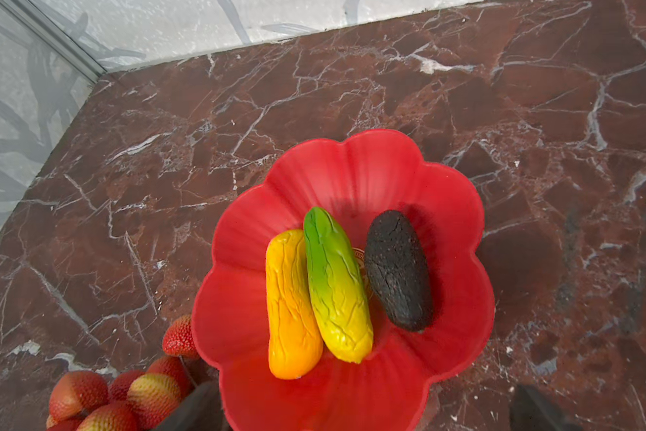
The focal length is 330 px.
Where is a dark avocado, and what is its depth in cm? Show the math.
Pixel: (395, 259)
Edges: (369, 280), (426, 264)
Apparent size = √((426 − 369)² + (280 − 264)²) = 59 px
Actual size ≈ 4.7 cm
Distance = focal length × actual size / apparent size = 330 × 4.7 / 59 = 26.3 cm
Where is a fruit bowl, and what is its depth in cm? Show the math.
Pixel: (356, 406)
Edges: (229, 422), (451, 168)
Apparent size = √((451 − 229)² + (422 − 168)²) = 337 px
Actual size ≈ 24.5 cm
Distance = focal length × actual size / apparent size = 330 × 24.5 / 337 = 24.0 cm
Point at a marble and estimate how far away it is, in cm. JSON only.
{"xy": [634, 110], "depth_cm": 30.3}
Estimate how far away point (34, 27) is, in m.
0.618
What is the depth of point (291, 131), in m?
0.430
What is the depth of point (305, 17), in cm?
53.1
